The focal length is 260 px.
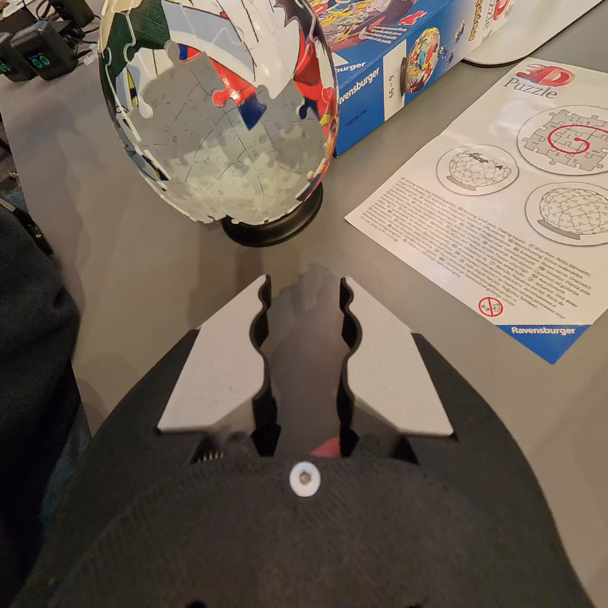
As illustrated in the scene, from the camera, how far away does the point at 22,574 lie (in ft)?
0.499

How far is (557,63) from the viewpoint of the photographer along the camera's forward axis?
0.656ft

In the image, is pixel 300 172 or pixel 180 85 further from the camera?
pixel 300 172

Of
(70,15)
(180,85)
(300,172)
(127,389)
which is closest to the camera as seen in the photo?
(180,85)

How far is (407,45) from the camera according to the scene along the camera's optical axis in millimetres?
183

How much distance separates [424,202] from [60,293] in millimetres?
306

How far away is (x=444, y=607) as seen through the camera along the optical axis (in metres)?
0.036

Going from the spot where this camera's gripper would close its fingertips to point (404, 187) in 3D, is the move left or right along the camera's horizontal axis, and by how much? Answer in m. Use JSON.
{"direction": "right", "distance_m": 0.075}

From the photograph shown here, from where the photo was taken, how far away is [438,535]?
4.3 cm

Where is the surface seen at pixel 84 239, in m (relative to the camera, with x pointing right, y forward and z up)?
(-0.224, 0.260, 0.065)

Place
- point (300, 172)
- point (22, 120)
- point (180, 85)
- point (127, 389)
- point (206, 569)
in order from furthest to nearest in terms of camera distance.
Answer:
1. point (22, 120)
2. point (127, 389)
3. point (300, 172)
4. point (180, 85)
5. point (206, 569)

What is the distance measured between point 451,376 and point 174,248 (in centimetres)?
22.8

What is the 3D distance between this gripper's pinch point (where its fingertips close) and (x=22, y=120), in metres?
0.622

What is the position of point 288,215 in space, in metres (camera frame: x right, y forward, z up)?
(-0.012, 0.193, 0.067)

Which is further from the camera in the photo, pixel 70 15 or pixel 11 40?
pixel 70 15

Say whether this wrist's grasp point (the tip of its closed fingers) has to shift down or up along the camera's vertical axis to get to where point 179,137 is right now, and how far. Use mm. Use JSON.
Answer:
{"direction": "up", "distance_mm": 58}

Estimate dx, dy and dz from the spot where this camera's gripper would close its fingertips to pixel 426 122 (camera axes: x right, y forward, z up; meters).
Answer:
(0.101, 0.058, 0.135)

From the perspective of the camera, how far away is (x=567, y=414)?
119mm

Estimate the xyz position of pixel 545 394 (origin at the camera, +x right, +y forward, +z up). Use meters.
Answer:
(0.118, 0.124, -0.044)

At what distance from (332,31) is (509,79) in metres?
0.148

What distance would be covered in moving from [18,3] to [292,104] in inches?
58.26

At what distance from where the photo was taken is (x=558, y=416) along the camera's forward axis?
12.0 centimetres

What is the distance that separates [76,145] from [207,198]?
36.4 centimetres

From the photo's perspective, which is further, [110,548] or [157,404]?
[157,404]

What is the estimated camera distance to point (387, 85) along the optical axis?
7.70 inches

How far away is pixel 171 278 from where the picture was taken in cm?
21.2
